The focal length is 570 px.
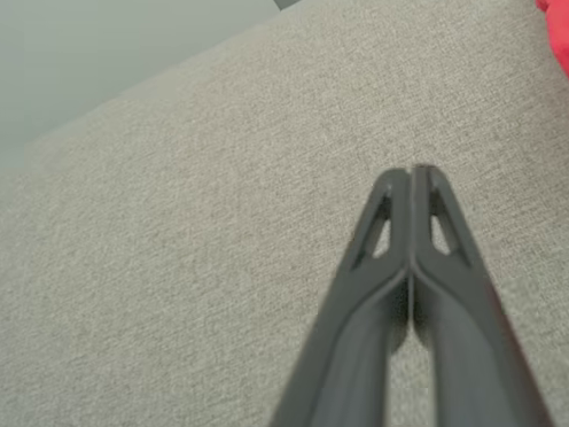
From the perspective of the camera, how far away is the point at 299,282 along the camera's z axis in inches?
9.02

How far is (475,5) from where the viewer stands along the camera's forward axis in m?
0.287

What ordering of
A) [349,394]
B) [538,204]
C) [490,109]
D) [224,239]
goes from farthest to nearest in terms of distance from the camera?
[224,239]
[490,109]
[538,204]
[349,394]

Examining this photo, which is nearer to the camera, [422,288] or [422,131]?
[422,288]

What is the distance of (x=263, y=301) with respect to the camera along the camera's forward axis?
23.4 cm

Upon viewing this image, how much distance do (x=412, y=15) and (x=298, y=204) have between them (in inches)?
5.55

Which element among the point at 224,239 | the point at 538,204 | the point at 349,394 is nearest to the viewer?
the point at 349,394

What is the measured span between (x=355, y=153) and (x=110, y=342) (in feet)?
0.436

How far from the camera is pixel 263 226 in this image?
260 mm

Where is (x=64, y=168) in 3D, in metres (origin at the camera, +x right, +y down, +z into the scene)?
(-0.150, -0.033, 0.423)

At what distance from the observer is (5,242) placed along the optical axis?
0.388 meters

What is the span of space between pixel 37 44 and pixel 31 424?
2.133 feet

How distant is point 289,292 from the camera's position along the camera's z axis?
9.04 inches

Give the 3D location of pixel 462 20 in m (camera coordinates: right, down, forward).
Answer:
(0.094, -0.103, 0.284)

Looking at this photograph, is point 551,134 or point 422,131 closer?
point 551,134

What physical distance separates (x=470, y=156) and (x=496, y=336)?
16.4cm

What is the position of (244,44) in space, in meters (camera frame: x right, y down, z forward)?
(-0.030, -0.128, 0.427)

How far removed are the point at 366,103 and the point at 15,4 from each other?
64.4 cm

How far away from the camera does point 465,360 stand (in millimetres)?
67

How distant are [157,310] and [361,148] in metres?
0.113

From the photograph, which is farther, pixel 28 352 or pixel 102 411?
pixel 28 352

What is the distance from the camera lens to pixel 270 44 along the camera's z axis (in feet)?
1.305

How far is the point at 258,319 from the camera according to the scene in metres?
0.230
